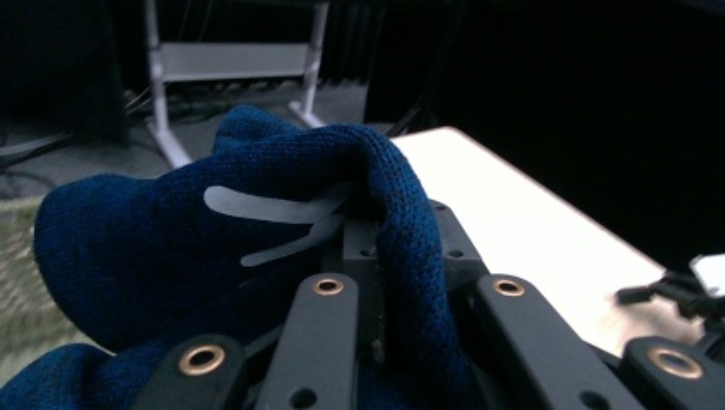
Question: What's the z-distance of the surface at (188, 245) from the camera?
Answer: About 0.118 m

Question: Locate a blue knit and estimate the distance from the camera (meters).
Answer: (173, 231), 0.123 m

